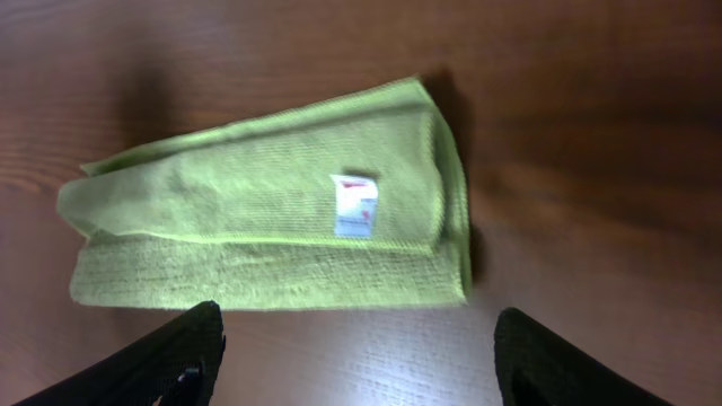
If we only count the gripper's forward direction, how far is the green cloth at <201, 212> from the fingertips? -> 14.0 cm
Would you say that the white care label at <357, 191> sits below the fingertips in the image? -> no
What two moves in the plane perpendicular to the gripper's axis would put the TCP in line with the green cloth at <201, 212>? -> left 10.2 cm; down 3.4 cm
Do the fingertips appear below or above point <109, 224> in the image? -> below
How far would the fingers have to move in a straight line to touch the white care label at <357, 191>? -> 10.4 cm
